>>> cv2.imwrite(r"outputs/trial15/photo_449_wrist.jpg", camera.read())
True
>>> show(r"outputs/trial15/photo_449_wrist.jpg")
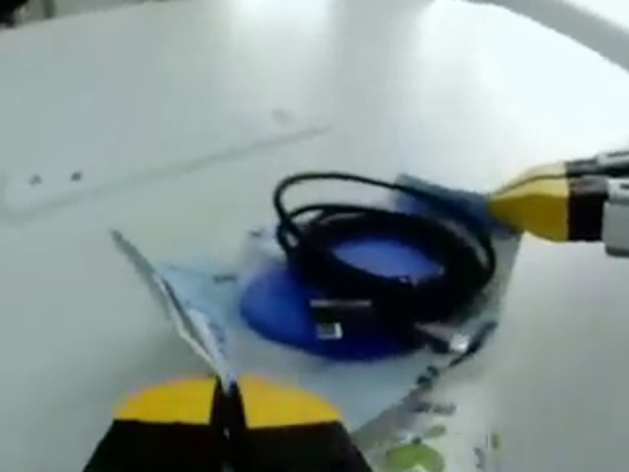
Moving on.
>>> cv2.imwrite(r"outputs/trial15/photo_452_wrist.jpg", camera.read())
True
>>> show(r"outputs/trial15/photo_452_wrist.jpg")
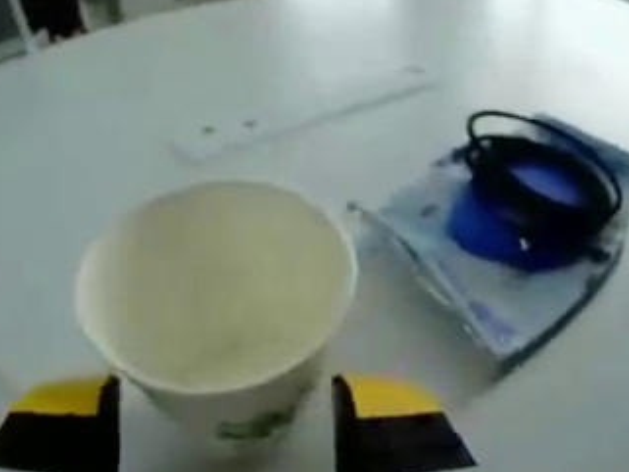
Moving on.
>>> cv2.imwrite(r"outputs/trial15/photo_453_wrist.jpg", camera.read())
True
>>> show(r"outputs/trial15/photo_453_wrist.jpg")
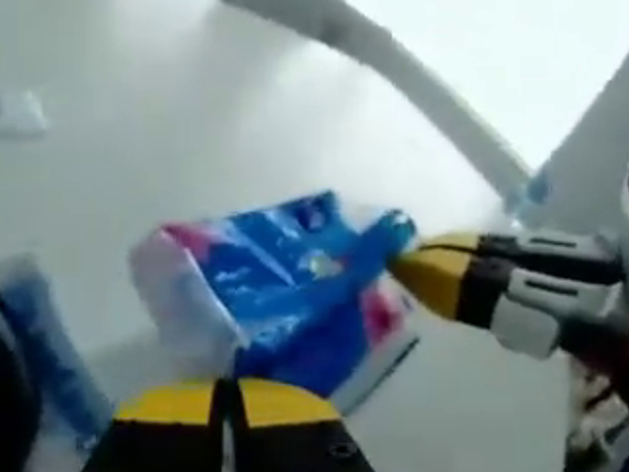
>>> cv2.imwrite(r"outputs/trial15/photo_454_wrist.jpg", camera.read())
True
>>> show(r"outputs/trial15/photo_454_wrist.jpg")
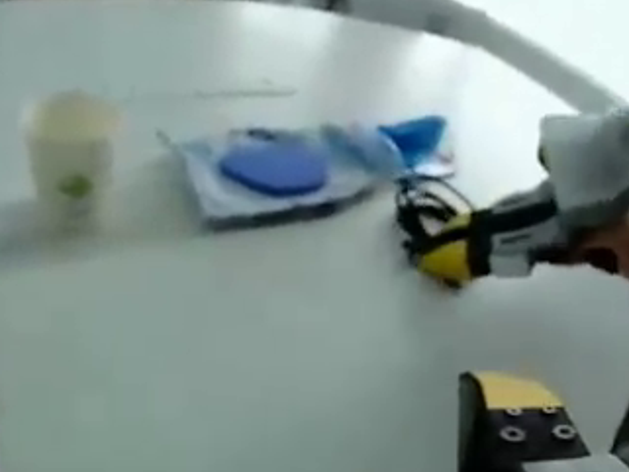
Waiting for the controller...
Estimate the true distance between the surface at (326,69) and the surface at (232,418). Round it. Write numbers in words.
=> Sixty-three centimetres.
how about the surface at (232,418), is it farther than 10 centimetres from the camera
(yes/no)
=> Yes.
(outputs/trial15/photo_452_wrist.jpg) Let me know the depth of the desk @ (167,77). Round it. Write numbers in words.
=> Forty-one centimetres.
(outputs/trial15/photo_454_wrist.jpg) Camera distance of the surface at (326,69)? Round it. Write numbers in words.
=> Sixty-nine centimetres.
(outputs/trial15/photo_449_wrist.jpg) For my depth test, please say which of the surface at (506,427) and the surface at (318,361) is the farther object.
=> The surface at (506,427).
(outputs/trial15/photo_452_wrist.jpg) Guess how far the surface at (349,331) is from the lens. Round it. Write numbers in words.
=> Eighteen centimetres.
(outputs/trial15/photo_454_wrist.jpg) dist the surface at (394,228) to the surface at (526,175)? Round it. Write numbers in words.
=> Thirty-eight centimetres.
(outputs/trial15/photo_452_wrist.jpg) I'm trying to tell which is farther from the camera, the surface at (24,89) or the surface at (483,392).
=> The surface at (24,89).
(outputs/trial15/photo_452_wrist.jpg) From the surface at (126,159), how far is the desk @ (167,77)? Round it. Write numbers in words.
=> Eighteen centimetres.
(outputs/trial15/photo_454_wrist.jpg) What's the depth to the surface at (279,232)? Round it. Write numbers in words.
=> Thirty-three centimetres.
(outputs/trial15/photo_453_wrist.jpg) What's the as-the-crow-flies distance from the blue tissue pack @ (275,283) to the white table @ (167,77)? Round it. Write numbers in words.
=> Thirty-seven centimetres.
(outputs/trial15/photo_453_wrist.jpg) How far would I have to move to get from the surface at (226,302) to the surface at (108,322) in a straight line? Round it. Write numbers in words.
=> Ten centimetres.
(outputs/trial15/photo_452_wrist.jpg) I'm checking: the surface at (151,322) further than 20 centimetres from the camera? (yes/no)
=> No.
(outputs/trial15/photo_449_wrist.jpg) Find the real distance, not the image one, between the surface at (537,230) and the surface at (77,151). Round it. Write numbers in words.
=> Thirty-three centimetres.
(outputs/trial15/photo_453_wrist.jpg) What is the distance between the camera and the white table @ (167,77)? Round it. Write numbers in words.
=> Forty-three centimetres.
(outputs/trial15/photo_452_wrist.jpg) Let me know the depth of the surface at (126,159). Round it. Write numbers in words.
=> Twenty-eight centimetres.
